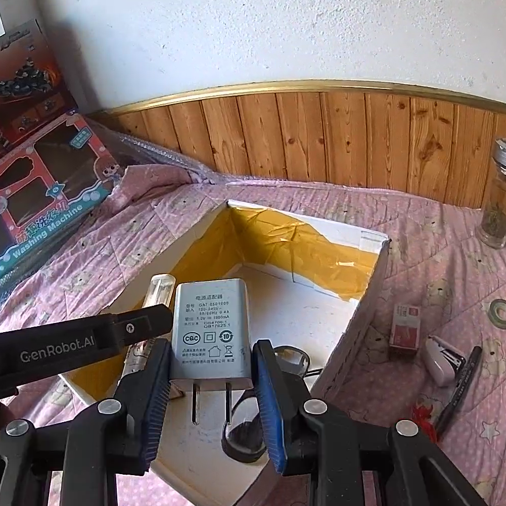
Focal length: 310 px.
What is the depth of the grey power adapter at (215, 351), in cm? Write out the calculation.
Actual size ≈ 2.8 cm
Opposite edges: (174, 354), (249, 349)
Size in the image = sqrt((249 - 174)^2 + (354 - 349)^2) = 75 px
Depth = focal length * actual size / size in the image = 310 * 2.8 / 75 = 11.6 cm
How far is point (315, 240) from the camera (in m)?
0.367
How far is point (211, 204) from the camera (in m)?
0.667
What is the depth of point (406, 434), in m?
0.062
